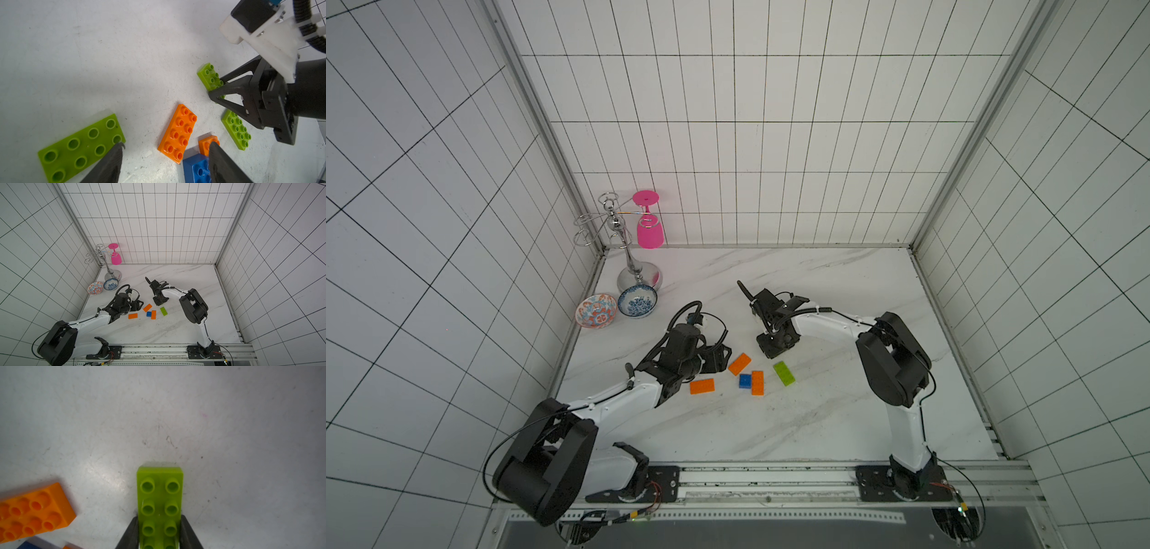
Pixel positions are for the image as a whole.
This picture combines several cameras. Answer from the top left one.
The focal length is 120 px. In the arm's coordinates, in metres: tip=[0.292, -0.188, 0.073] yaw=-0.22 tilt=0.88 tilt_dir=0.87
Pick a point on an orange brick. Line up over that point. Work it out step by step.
Orange brick: at (177, 133)
Spot straight below the gripper: (135, 136)
Error right in the picture ≈ 0.051 m
Error up in the picture ≈ 0.001 m
Picture right, in the arm's axes = (cos(yaw), sin(yaw)) = (cos(-0.22), sin(-0.22)) = (0.976, -0.218)
Picture up, in the arm's axes = (-sin(yaw), cos(yaw)) = (0.218, 0.976)
Move = error right × picture right + error up × picture up = 0.051 × (0.976, -0.218) + 0.001 × (0.218, 0.976) = (0.050, -0.010) m
Target = tip + move = (0.292, -0.188) + (0.050, -0.010) = (0.342, -0.198) m
Length of the move = √(0.050² + (-0.010)²) = 0.051 m
Lined up before the move (within 0.02 m)? 0.051 ≥ 0.02, so no
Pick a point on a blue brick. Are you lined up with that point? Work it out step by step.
Blue brick: at (195, 170)
Spot straight below the gripper: (135, 136)
Error right in the picture ≈ 0.071 m
Error up in the picture ≈ -0.038 m
Picture right, in the arm's axes = (cos(yaw), sin(yaw)) = (cos(-0.22), sin(-0.22)) = (0.976, -0.218)
Picture up, in the arm's axes = (-sin(yaw), cos(yaw)) = (0.218, 0.976)
Move = error right × picture right + error up × picture up = 0.071 × (0.976, -0.218) + (-0.038) × (0.218, 0.976) = (0.061, -0.053) m
Target = tip + move = (0.292, -0.188) + (0.061, -0.053) = (0.353, -0.241) m
Length of the move = √(0.061² + (-0.053)²) = 0.081 m
Lined up (within 0.02 m)? 0.081 ≥ 0.02, so no
